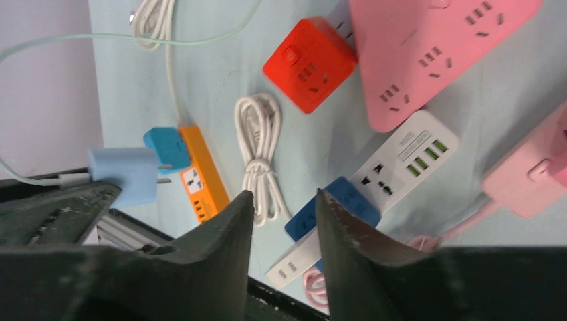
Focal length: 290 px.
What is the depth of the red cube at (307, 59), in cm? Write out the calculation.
Real size: about 5.9 cm
Edge pixels: (285, 37), (337, 88)
Size in the image = sqrt((337 - 285)^2 + (88 - 37)^2) = 73 px
Depth = focal length * real size / size in the image = 290 * 5.9 / 73 = 23.4 cm
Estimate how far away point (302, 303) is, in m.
0.415
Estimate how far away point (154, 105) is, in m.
0.500
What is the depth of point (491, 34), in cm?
21.6
